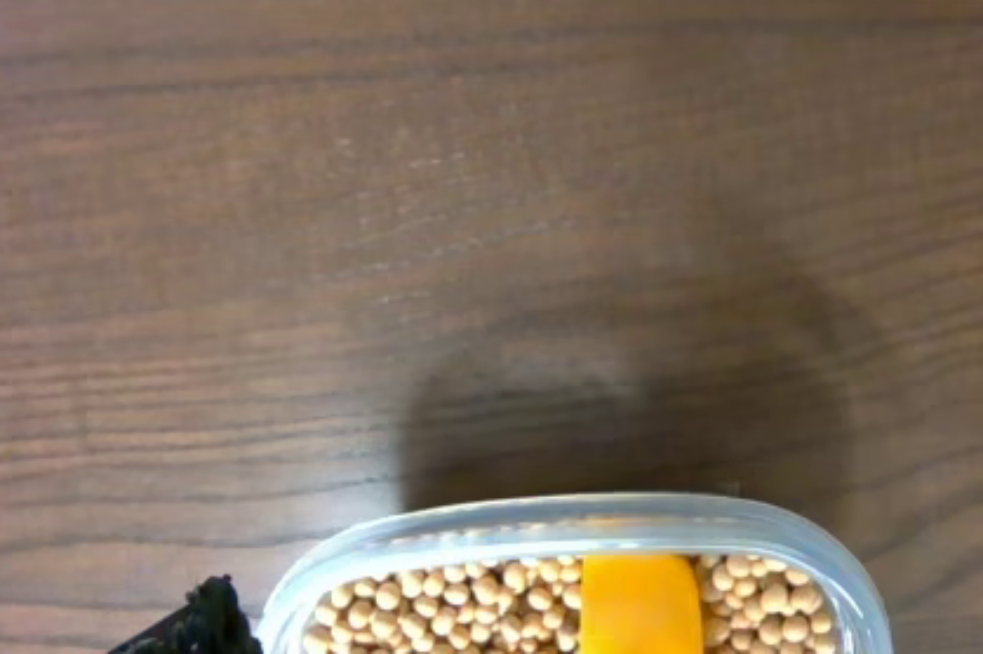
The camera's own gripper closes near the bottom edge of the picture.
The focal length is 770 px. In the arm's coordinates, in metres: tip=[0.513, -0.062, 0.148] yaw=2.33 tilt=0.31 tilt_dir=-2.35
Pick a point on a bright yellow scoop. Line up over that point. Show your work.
Bright yellow scoop: at (643, 612)
Going straight down, the gripper lands at: (614, 406)
Error right in the image ≈ 0.007 m
Error up in the image ≈ -0.039 m
Image right, in the arm's axes = (cos(yaw), sin(yaw)) = (cos(2.33), sin(2.33)) = (-0.688, 0.725)
Image up, in the arm's axes = (-sin(yaw), cos(yaw)) = (-0.725, -0.688)
Move = error right × image right + error up × image up = 0.007 × (-0.688, 0.725) + (-0.039) × (-0.725, -0.688) = (0.023, 0.032) m
New position = tip + move = (0.513, -0.062) + (0.023, 0.032) = (0.536, -0.030) m
Distance to move = √(0.023² + 0.032²) = 0.039 m
Lined up before moving (within 0.02 m)? 0.039 ≥ 0.02, so no
